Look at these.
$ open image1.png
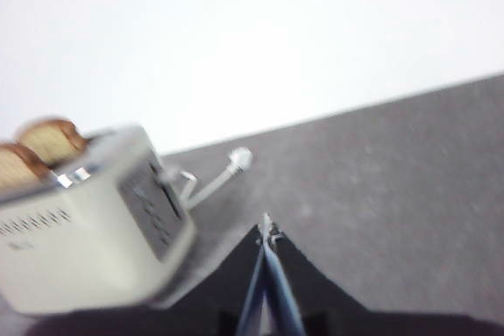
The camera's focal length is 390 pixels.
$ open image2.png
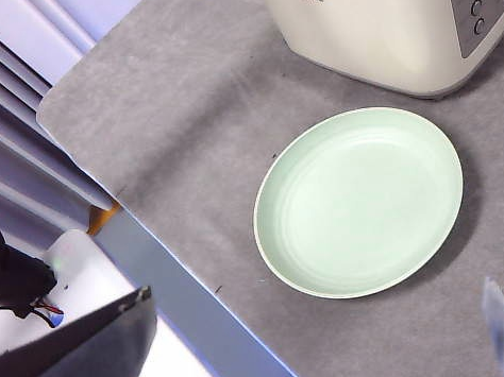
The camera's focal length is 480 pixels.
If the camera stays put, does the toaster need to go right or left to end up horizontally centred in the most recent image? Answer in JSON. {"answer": "left"}
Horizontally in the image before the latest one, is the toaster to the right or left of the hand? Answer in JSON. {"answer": "left"}
